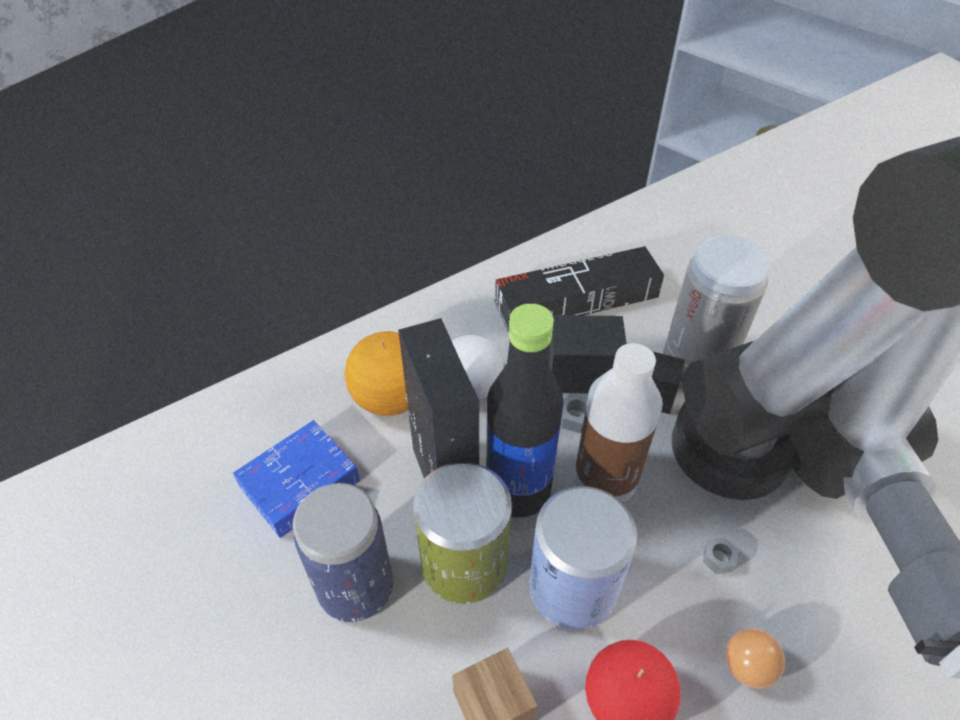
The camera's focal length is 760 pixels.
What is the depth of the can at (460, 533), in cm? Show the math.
Actual size ≈ 6.8 cm
Edge pixels: (417, 533), (509, 533)
Size in pixels = 509 - 417 = 92 px
Distance = focal length · actual size / size in pixels = 760 · 6.8 / 92 = 56.2 cm
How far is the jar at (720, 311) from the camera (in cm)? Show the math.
Actual size ≈ 6.9 cm
Edge pixels: (678, 299), (752, 321)
Size in pixels = √((752 - 678)² + (321 - 299)²) = 77 px
Distance = focal length · actual size / size in pixels = 760 · 6.9 / 77 = 68.1 cm
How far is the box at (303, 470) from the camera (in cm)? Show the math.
Actual size ≈ 8.7 cm
Edge pixels: (255, 506), (337, 447)
Size in pixels = √((337 - 255)² + (506 - 447)²) = 101 px
Distance = focal length · actual size / size in pixels = 760 · 8.7 / 101 = 65.5 cm
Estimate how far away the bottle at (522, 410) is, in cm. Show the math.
Actual size ≈ 5.7 cm
Edge pixels: (487, 410), (562, 411)
Size in pixels = √((562 - 487)² + (411 - 410)²) = 75 px
Distance = focal length · actual size / size in pixels = 760 · 5.7 / 75 = 57.8 cm
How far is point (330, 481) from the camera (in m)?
0.68
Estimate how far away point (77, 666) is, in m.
0.60
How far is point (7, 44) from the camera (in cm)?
266.5
